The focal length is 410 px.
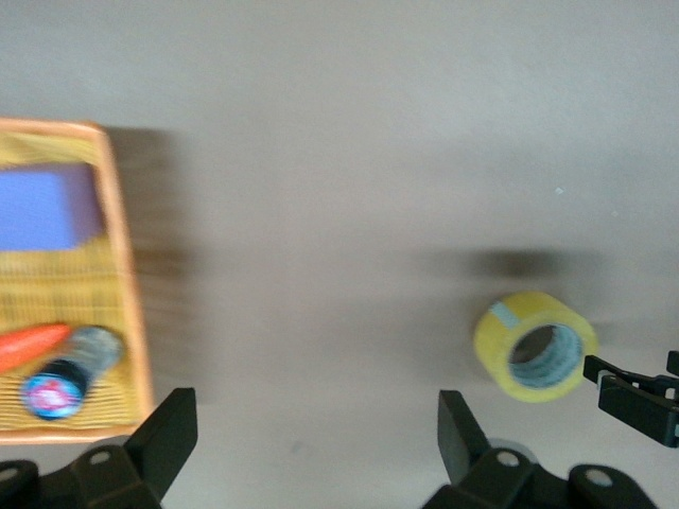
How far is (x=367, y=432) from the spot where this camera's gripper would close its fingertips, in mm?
354

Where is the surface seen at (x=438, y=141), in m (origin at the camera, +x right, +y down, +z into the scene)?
(0.091, -0.111, 0.389)

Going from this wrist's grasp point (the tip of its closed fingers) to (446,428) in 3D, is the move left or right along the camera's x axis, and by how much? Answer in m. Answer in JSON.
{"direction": "right", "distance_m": 0.045}

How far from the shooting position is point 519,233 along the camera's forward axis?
42.6 cm

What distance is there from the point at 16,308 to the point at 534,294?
523 millimetres

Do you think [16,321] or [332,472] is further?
[332,472]

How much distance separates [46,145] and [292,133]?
19.4 centimetres

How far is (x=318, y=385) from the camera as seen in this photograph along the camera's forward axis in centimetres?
45.9

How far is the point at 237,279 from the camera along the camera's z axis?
411 millimetres

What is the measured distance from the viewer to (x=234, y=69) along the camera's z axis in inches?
13.91

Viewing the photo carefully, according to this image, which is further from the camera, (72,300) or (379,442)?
(379,442)

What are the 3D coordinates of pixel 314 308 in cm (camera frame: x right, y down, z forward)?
(-3.0, 5.1, 43.0)

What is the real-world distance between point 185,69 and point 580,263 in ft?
1.436

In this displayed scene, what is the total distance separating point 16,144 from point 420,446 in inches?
19.96

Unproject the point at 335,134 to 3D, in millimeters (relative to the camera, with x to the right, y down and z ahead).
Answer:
(-7, -115, 378)

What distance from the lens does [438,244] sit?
421 millimetres

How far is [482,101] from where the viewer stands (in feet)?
1.251

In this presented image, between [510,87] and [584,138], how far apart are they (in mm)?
93

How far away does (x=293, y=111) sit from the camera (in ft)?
1.209

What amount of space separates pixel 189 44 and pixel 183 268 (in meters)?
0.201

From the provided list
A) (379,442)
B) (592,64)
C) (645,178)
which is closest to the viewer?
(592,64)

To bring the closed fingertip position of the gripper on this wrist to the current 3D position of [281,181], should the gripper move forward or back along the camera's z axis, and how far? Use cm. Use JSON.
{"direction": "forward", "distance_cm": 22.2}

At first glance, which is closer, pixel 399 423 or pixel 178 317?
pixel 178 317

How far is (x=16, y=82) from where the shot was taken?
34.1 cm

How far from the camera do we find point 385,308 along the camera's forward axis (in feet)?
1.436

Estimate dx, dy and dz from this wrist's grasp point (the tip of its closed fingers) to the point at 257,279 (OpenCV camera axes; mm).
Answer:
(-76, -42, 249)

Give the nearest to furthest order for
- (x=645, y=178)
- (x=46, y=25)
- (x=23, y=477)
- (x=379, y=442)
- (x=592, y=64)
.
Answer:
(x=23, y=477), (x=46, y=25), (x=592, y=64), (x=645, y=178), (x=379, y=442)
